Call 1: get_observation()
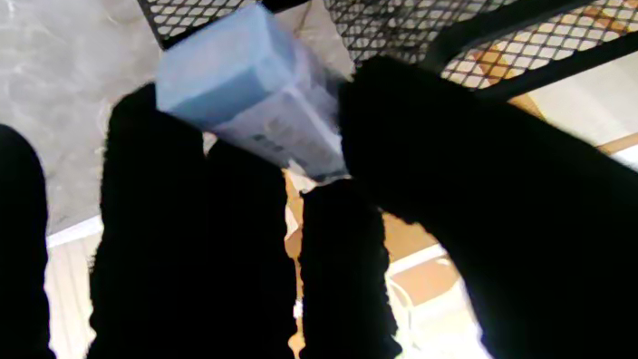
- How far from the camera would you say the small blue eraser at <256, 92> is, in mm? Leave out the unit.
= 75
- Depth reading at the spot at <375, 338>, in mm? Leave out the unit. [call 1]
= 121
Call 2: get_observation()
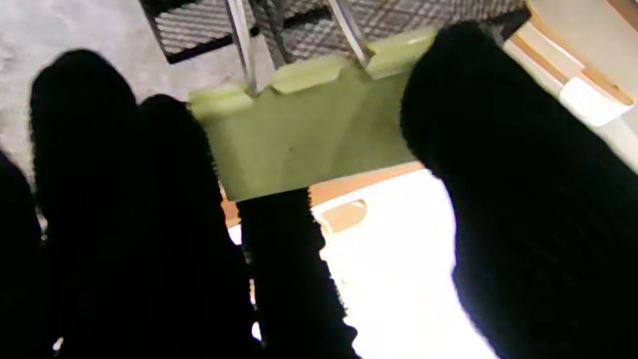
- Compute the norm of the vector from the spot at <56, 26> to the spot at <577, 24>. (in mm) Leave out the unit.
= 462
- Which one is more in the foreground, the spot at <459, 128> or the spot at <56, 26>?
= spot at <459, 128>
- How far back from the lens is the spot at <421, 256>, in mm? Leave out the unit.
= 411
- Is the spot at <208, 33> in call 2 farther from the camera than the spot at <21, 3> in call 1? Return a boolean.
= True
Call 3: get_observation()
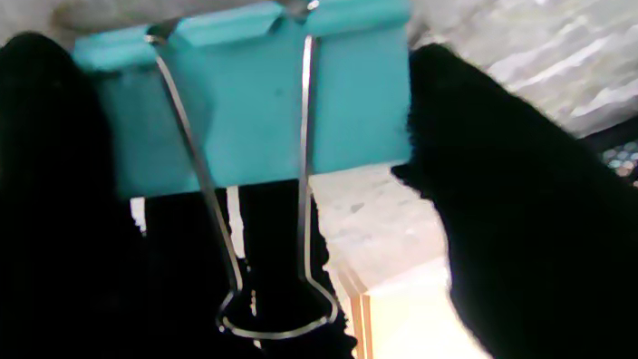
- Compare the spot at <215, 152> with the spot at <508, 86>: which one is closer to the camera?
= spot at <215, 152>
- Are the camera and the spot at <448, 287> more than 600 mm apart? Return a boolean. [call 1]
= False
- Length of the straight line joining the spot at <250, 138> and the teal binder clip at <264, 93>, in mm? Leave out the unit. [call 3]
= 8
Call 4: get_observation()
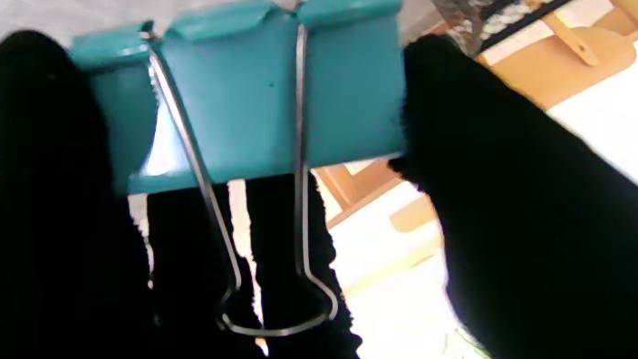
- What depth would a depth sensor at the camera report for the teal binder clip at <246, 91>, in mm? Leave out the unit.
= 77
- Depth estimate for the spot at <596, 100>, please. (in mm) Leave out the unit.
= 393
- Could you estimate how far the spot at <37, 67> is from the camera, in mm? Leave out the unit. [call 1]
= 187
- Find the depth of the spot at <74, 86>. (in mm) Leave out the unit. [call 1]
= 210
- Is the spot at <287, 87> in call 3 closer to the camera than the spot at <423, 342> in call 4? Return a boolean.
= True
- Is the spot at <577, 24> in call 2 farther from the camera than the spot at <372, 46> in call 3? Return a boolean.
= True
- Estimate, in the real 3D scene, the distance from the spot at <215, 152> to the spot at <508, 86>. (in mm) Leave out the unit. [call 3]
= 105
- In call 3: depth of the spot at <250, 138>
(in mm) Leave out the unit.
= 80
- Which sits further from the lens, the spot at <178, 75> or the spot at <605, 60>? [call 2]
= spot at <605, 60>
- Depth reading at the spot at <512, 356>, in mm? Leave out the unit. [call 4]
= 68
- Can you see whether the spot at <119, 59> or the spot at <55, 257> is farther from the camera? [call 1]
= spot at <55, 257>
